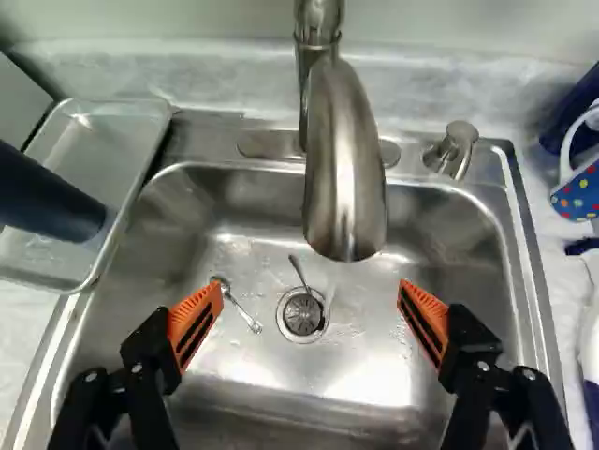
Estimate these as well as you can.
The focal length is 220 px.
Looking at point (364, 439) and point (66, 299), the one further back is point (364, 439).
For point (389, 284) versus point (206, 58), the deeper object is point (389, 284).
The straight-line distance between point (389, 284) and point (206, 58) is 51.7 cm.
